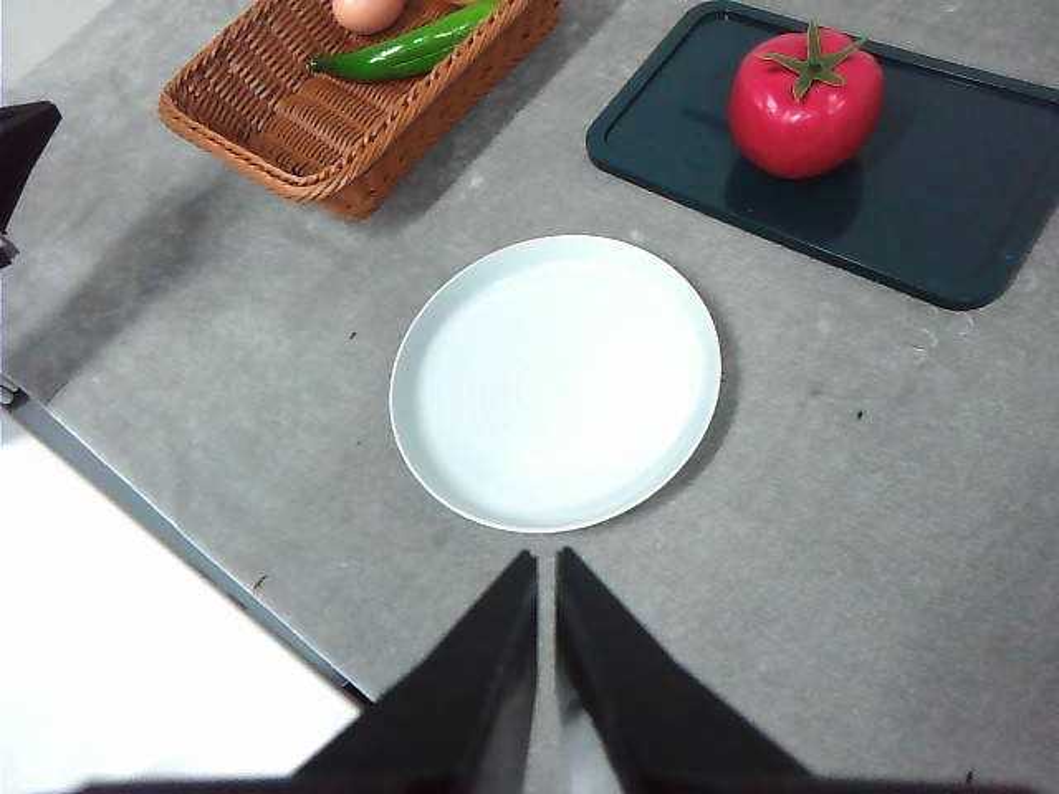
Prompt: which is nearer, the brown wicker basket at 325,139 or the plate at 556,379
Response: The plate

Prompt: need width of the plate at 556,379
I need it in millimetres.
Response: 184 millimetres

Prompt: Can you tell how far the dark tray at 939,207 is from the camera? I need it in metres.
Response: 0.422 metres

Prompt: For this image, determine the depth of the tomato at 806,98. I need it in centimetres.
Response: 39.7 centimetres

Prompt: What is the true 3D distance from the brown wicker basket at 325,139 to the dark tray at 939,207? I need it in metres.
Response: 0.412 metres

